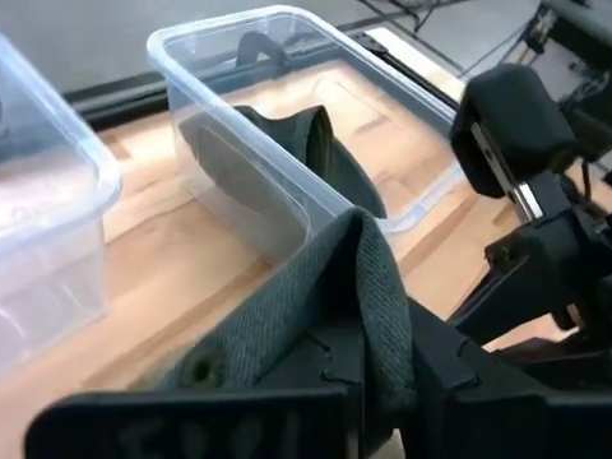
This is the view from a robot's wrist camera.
Of the two, the spot at [355, 138] and the spot at [519, 264], which one is farther back?
=> the spot at [355, 138]
camera to the spot at [543, 65] distance pls
Report lengths in centimeters.
=> approx. 79.2 cm
From the camera, how far is the spot at [21, 175], in centimeters?
=> approx. 36.6 cm
What distance is the spot at [358, 358] from the camera at, in centimeters?
=> approx. 6.8 cm
